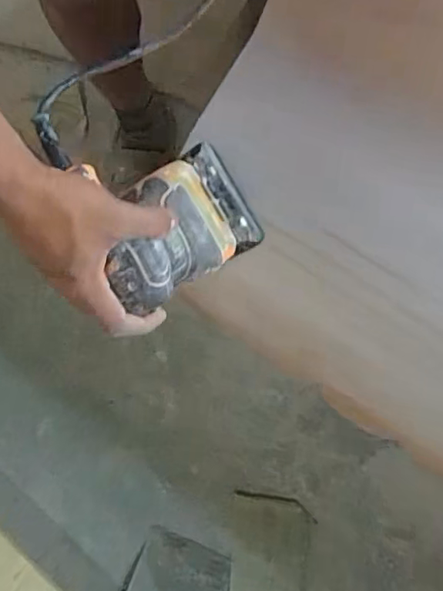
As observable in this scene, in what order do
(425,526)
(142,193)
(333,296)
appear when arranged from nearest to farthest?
(142,193), (333,296), (425,526)

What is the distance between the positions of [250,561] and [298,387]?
23.3 cm

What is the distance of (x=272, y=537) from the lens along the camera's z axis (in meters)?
0.753

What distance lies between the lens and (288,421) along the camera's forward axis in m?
0.793

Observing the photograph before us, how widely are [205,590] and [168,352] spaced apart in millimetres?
313

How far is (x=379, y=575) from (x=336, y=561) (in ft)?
0.184

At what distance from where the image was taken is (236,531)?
0.757m

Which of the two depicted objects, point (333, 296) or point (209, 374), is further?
point (209, 374)

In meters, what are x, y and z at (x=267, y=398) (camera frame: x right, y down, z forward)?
(0.066, 0.147, 0.804)

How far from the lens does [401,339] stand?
18.64 inches

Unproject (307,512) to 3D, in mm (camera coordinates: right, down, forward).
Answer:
(115, 287, 760)

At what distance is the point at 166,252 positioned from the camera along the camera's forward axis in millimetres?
419

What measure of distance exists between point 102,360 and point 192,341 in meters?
0.138

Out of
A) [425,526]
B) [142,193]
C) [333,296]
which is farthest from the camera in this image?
[425,526]

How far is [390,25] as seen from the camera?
16.90 inches

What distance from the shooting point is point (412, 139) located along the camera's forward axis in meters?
0.448

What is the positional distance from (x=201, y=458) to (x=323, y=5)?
595 mm

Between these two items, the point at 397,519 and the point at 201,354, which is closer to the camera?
the point at 397,519

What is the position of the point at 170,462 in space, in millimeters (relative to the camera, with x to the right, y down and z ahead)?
(-71, 231, 787)

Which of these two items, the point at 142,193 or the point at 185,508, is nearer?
the point at 142,193

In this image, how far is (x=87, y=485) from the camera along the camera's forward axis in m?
0.768

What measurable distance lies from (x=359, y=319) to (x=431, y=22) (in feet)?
0.821

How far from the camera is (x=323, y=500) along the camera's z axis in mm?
760
